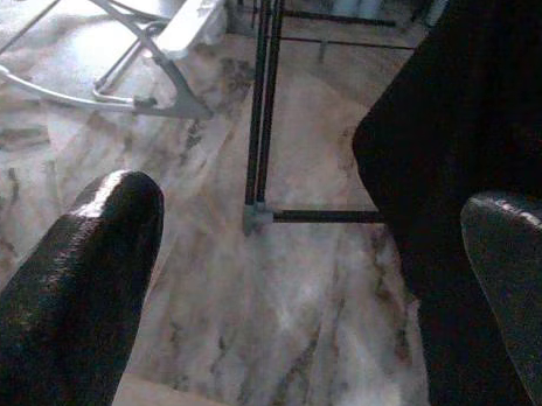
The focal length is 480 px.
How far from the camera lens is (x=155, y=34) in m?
1.23

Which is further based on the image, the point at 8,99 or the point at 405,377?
the point at 8,99

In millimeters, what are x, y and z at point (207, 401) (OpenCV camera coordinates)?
(-92, 290, 713)

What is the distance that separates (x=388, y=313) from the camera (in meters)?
0.84

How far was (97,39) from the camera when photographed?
1191 mm

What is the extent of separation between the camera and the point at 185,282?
0.82 metres

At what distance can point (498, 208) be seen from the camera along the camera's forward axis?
0.09 metres

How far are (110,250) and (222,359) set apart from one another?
718mm

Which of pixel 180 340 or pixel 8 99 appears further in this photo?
pixel 8 99

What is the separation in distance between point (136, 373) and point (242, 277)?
22.7 centimetres

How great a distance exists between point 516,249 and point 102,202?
0.235 feet

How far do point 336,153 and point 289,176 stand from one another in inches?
5.46

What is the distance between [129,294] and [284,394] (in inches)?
27.79

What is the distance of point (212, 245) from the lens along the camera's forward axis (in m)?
0.87

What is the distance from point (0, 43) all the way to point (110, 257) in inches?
50.23

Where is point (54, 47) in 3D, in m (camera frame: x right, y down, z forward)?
(-0.524, -0.378, 1.146)

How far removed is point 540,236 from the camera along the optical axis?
77 mm

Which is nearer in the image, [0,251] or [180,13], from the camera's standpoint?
[0,251]

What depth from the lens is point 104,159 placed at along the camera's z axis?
954 mm

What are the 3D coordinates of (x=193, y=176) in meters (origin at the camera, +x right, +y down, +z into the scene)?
(-0.154, -0.053, 0.958)

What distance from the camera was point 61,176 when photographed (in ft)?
3.00
